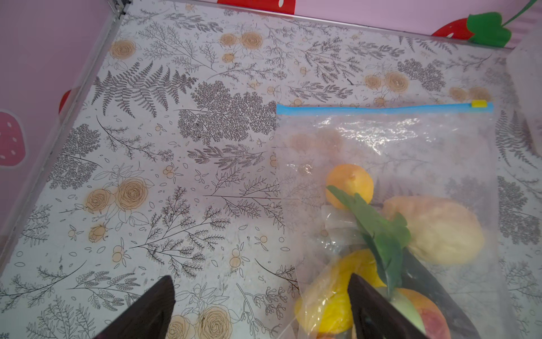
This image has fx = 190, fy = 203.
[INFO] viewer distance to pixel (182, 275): 0.222 m.
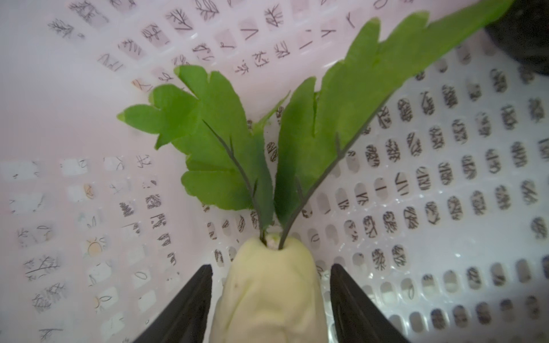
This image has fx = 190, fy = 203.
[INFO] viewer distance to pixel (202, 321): 0.082 m.
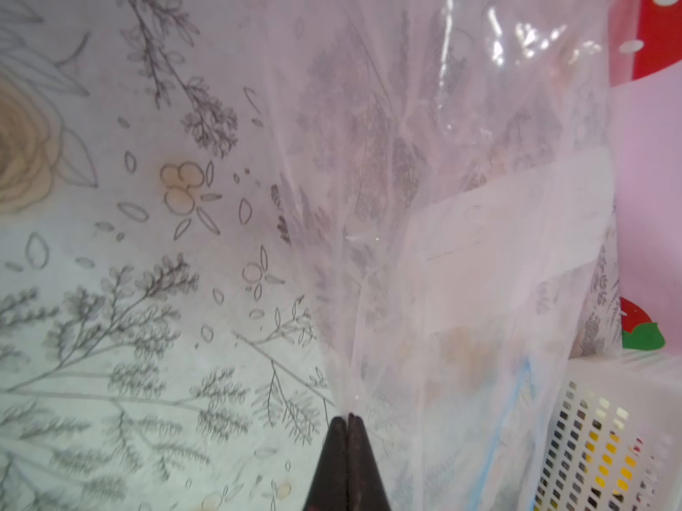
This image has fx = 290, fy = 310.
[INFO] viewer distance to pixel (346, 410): 0.166 m.
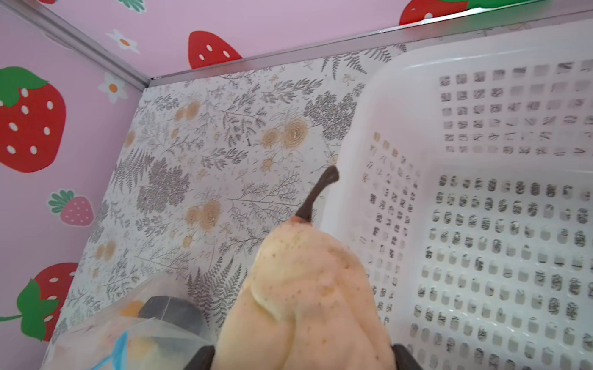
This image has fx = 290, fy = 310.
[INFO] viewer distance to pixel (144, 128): 0.642 m.
